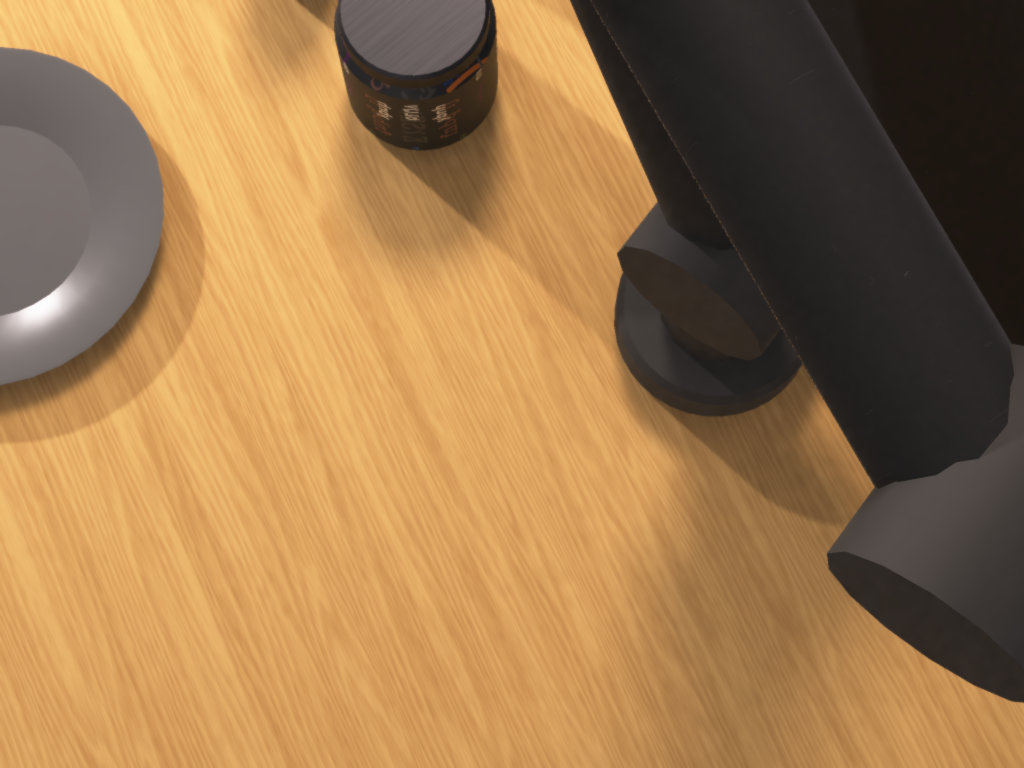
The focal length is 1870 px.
Question: Depth reading at the surface at (522,499)? In cm, please.
Answer: approximately 103.9 centimeters

Question: What's the depth to the surface at (493,24)? In cm, please.
Answer: approximately 102.3 centimeters

Question: What depth would a depth sensor at the camera report for the surface at (670,260)? In cm, please.
Answer: approximately 86.7 centimeters

Question: Camera distance of the surface at (377,88)? In cm, please.
Answer: approximately 101.4 centimeters

Question: Tell me how far into the scene the surface at (483,53) sits, measured from the camera. In cm, please.
Answer: approximately 101.7 centimeters

Question: what is distance of the surface at (668,330) to the camera
In cm, please.
Answer: approximately 102.3 centimeters

Question: Estimate, in the real 3D scene, the distance from the surface at (493,24) to the surface at (522,499). In cm, please.
Answer: approximately 26.1 centimeters

